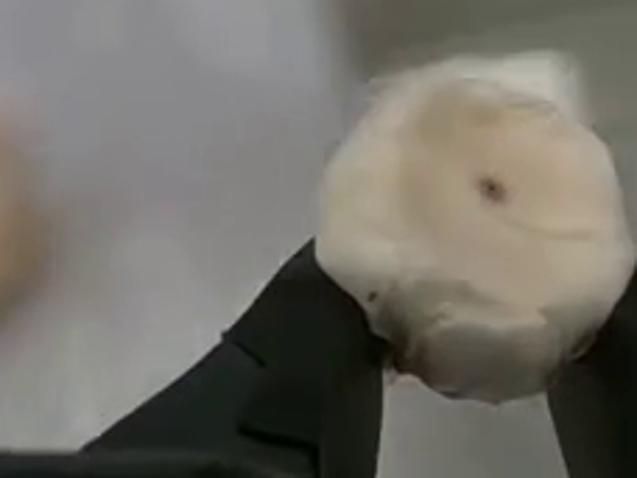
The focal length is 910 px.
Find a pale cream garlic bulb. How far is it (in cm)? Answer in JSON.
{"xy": [476, 250], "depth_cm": 9.0}
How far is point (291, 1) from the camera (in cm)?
27.5
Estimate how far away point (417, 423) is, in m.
0.217
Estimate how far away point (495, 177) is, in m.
0.097
